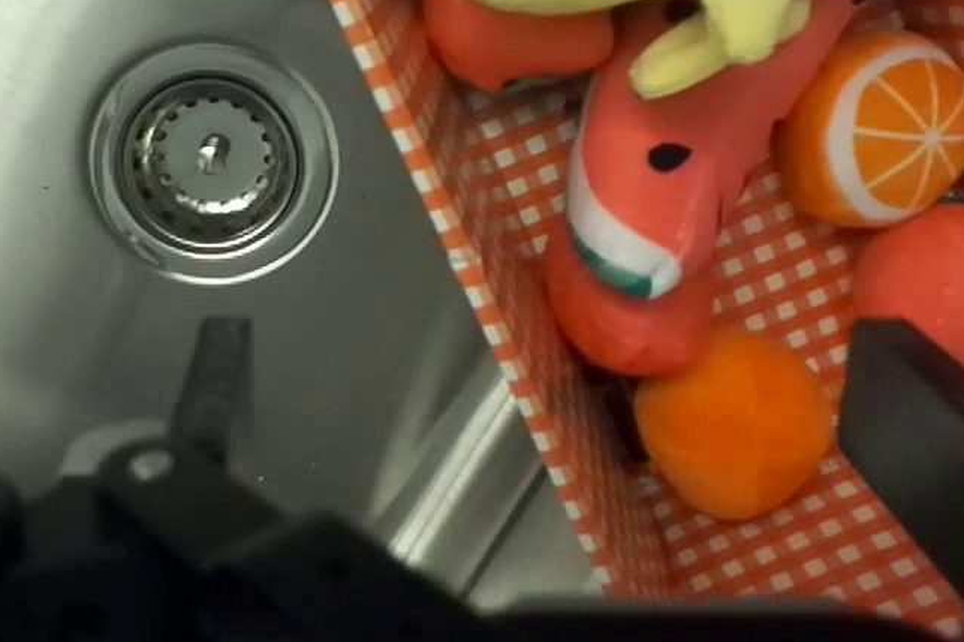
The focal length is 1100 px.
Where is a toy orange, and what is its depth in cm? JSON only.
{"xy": [874, 141], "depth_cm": 30.0}
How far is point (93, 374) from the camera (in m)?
0.54
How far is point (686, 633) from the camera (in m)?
0.09
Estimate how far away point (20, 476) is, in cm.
54.3
